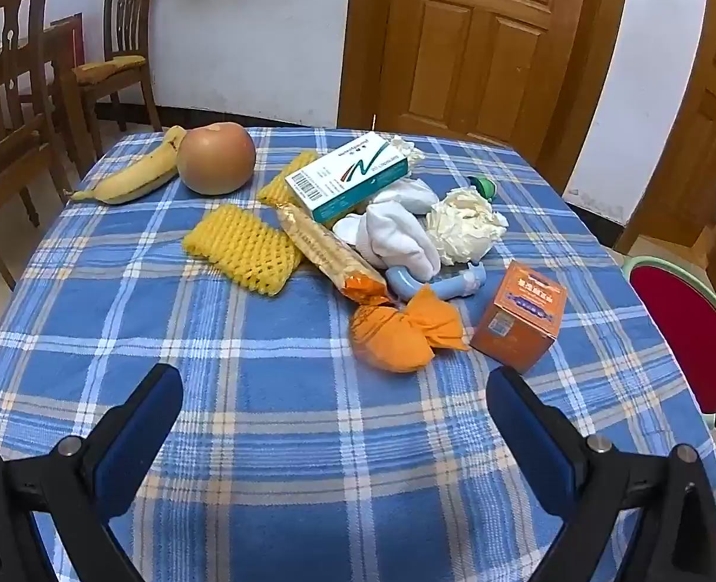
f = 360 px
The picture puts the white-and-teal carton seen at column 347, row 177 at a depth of 26.7 cm.
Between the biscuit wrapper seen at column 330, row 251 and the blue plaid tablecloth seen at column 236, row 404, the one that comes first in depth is the blue plaid tablecloth.
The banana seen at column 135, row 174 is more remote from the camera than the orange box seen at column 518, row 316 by 7.9 cm.
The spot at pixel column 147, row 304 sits 21.2 cm from the camera.
